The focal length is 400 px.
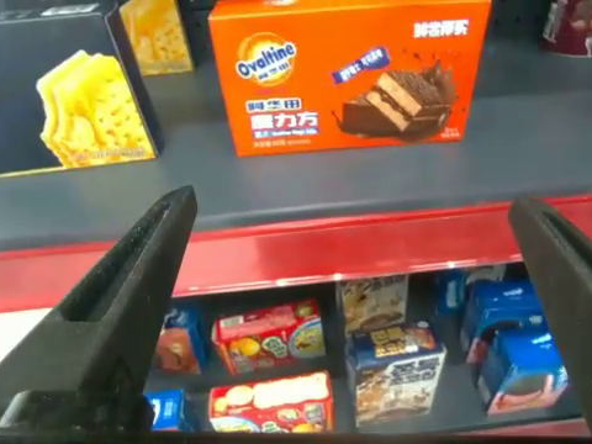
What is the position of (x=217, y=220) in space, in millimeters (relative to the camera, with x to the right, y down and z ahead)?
(-45, -1, 242)

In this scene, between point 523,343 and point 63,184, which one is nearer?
point 63,184

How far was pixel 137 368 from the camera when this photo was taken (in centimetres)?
8.8

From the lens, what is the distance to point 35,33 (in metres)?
0.242

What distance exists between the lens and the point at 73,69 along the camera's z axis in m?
0.256

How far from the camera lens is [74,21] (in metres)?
0.239

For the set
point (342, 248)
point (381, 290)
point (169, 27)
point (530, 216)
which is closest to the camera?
point (530, 216)

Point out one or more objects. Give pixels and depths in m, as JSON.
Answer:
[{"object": "red edge strip", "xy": [333, 252], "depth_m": 0.252}]

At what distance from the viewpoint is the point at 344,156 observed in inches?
11.18

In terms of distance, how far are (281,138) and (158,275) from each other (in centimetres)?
20.0

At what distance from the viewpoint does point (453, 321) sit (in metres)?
0.596

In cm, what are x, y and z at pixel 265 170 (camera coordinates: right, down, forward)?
(-2.0, -3.5, 27.7)

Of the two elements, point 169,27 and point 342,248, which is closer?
point 342,248

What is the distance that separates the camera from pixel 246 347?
56.2cm

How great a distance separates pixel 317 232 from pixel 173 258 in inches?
5.56

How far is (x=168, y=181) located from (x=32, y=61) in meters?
0.104

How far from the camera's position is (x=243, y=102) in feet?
0.883

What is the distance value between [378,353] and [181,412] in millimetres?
240
